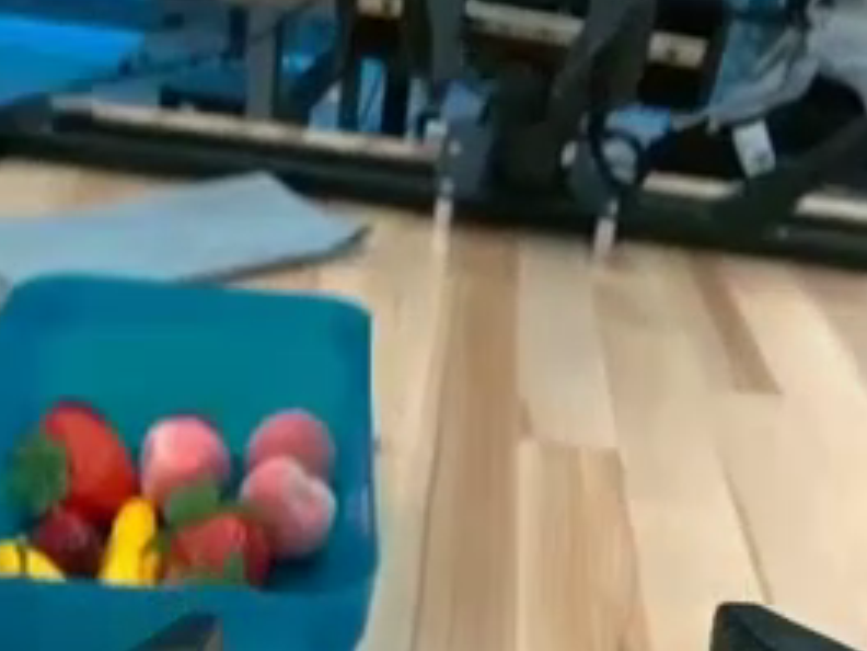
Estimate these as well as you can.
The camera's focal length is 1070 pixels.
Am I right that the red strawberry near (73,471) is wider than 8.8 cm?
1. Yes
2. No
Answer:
2. No
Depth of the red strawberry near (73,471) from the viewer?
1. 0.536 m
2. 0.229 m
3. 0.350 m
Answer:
3. 0.350 m
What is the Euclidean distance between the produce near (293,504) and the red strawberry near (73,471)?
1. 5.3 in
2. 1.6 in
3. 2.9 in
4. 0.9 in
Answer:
3. 2.9 in
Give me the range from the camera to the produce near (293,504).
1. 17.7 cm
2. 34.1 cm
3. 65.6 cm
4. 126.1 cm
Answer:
2. 34.1 cm
